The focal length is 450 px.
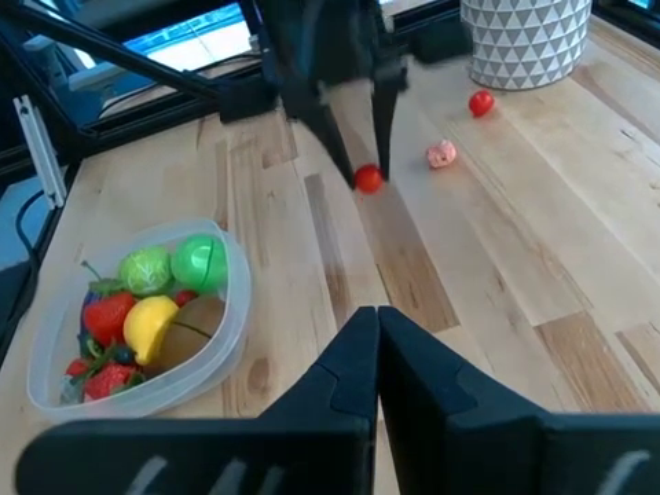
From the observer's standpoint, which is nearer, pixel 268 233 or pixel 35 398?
pixel 35 398

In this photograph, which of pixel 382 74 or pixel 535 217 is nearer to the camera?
pixel 382 74

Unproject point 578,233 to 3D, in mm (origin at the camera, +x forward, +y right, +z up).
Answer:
(349, 197, 11)

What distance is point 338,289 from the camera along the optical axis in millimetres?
373

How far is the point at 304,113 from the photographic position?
0.316 meters

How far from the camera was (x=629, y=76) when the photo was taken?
46.8 centimetres

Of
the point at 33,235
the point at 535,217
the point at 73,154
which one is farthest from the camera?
the point at 73,154

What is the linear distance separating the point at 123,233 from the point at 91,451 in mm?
524

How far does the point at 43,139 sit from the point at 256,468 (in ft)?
2.309

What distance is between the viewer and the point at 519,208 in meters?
0.382

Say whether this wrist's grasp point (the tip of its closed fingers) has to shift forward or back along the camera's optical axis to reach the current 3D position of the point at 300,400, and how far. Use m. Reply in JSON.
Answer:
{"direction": "back", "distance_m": 0.047}

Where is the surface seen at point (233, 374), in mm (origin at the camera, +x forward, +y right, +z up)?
(343, -74, -97)

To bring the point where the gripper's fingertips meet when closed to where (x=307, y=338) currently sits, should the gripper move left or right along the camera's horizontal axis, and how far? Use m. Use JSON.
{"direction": "left", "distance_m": 0.030}

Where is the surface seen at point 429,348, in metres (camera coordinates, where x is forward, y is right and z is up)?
(0.080, 0.018, -0.018)

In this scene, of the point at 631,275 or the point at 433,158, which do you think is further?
the point at 433,158

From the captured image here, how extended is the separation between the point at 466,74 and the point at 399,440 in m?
0.557

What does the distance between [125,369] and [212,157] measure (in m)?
0.329

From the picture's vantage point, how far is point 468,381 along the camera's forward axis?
6.7cm

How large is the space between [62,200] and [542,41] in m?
0.607

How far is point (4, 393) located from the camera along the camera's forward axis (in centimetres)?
38.8

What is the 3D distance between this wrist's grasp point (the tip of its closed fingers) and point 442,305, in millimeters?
240

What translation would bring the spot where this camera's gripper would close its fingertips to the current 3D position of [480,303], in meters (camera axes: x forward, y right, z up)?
(0.220, 0.099, -0.022)

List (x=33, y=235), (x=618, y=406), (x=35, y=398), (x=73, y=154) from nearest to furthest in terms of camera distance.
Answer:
(x=618, y=406) < (x=35, y=398) < (x=33, y=235) < (x=73, y=154)

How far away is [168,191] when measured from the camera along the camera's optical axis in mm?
547

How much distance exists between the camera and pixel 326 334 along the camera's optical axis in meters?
0.346

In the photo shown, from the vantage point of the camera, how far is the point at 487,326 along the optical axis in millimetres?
315

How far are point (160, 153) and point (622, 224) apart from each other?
1.814 ft
